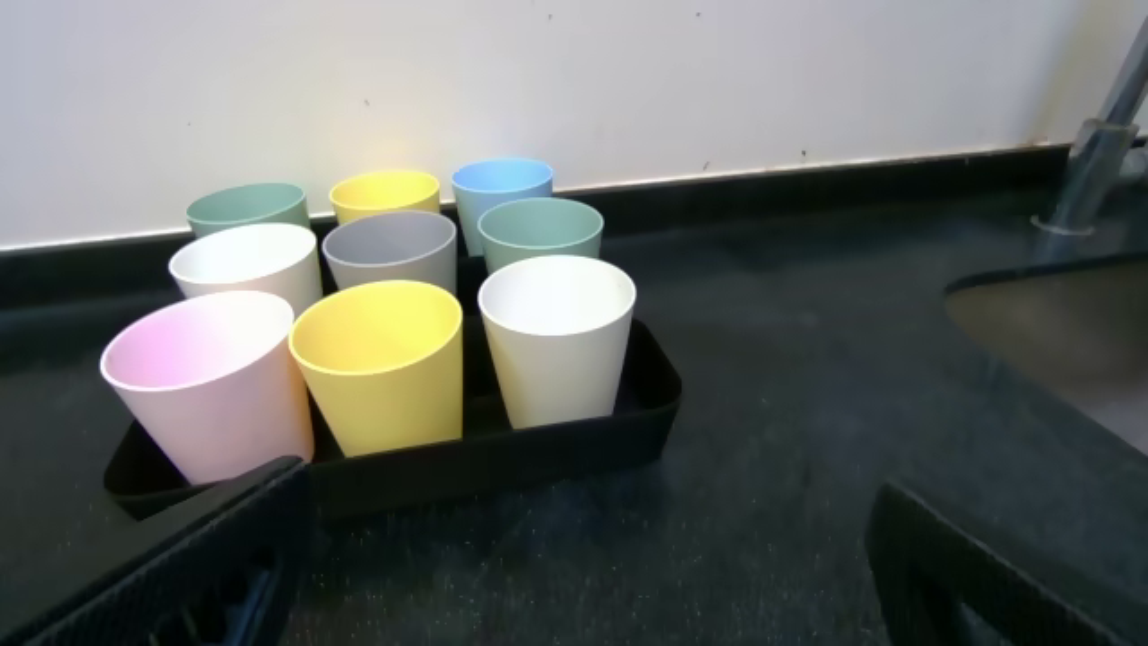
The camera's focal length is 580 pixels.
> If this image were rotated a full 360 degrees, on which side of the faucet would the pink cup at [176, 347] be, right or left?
left
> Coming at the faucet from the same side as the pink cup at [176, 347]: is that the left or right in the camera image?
left
